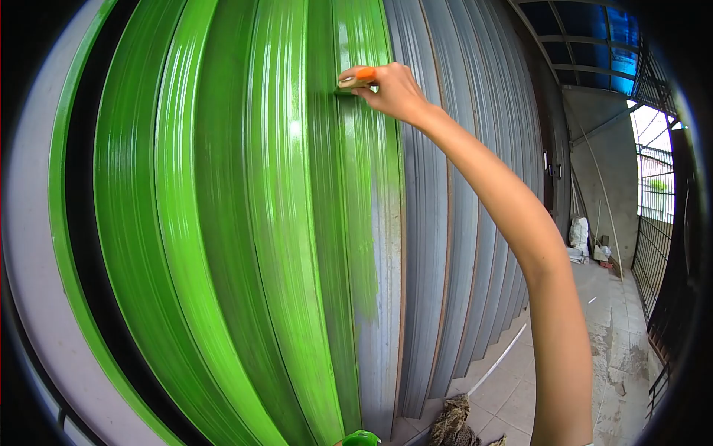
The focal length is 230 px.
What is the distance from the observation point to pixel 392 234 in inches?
16.57

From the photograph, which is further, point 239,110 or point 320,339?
point 320,339

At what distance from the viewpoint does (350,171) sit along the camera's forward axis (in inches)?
15.62

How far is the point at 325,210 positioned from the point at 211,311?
232mm

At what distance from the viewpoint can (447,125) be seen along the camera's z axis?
235 millimetres

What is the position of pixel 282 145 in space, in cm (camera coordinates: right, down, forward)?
(-10.3, -12.2, 30.2)

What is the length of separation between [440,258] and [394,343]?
0.743 ft

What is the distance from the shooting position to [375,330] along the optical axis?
461 mm

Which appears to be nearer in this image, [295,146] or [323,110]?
[295,146]

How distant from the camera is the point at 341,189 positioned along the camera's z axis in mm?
401

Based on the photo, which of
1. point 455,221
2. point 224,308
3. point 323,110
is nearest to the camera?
point 224,308

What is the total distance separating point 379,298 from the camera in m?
0.448

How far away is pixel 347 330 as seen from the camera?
44.3 cm

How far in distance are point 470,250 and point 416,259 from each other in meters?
0.207

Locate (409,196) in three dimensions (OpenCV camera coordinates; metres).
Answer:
(0.127, -0.078, 0.509)

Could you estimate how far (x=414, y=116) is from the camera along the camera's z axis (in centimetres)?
25.2

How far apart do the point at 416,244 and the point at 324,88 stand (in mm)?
388

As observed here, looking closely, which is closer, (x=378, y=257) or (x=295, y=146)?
(x=295, y=146)

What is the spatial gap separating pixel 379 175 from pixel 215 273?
308 millimetres

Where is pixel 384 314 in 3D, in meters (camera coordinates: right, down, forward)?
(0.065, 0.175, 0.456)

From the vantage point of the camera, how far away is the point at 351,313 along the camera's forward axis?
0.449 metres

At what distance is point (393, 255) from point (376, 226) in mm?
66

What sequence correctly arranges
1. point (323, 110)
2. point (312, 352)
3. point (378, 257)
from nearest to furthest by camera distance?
1. point (323, 110)
2. point (312, 352)
3. point (378, 257)
